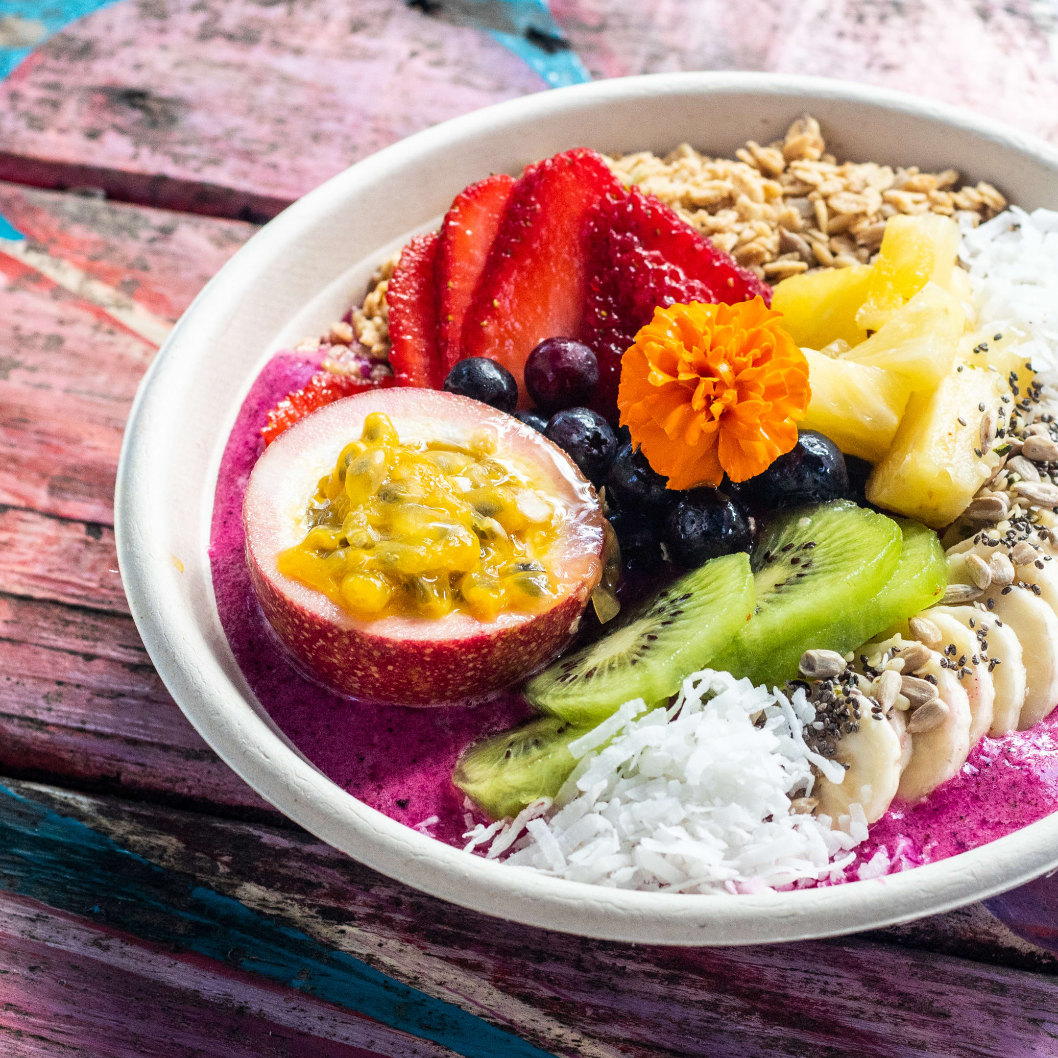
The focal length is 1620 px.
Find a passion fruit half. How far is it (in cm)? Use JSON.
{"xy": [420, 546], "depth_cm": 23.7}
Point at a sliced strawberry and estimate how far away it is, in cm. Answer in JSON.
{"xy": [537, 260], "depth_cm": 28.0}
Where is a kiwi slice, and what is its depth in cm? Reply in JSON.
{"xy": [650, 646], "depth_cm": 23.8}
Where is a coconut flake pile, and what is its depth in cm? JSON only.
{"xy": [687, 801], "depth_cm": 22.9}
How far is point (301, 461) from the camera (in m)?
0.255
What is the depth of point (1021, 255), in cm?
28.8
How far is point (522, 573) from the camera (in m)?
0.241
